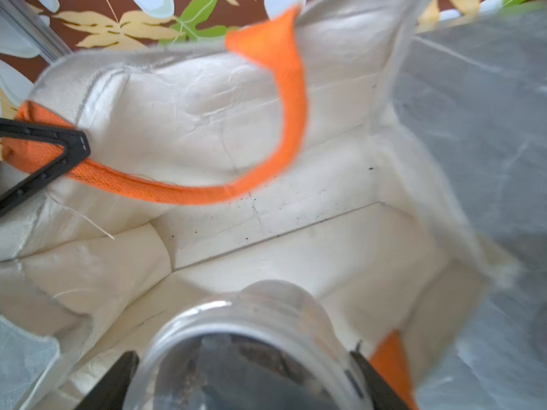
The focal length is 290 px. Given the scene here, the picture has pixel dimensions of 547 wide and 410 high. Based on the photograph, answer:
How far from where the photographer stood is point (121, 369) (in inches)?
3.13

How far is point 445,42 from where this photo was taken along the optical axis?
0.41 m

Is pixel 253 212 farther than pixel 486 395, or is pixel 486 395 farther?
pixel 253 212

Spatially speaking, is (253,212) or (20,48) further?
(20,48)

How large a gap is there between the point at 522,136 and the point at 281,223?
0.849ft

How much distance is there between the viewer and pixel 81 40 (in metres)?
0.54

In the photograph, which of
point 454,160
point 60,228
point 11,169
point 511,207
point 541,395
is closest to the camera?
point 11,169

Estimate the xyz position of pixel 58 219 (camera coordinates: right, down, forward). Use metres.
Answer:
(-0.153, 0.010, 0.189)

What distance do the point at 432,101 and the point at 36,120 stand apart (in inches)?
15.79

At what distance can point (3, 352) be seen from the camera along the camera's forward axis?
15.75 inches

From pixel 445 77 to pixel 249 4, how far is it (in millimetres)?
297

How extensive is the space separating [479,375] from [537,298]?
7.8 cm

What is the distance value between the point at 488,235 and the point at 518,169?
2.88 inches

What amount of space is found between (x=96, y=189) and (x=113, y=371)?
164mm

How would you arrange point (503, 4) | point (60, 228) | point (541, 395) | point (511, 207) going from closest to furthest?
point (60, 228), point (541, 395), point (511, 207), point (503, 4)

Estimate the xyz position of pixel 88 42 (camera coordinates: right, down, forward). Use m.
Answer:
(-0.379, -0.309, 0.547)

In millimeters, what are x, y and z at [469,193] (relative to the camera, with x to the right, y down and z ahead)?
(194, -11, 320)

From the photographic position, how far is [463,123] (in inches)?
13.88

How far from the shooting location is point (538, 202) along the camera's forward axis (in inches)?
11.83

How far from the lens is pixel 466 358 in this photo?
26.5 cm

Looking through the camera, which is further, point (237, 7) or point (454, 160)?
point (237, 7)

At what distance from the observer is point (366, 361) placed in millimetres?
92

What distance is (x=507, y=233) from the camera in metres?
0.30
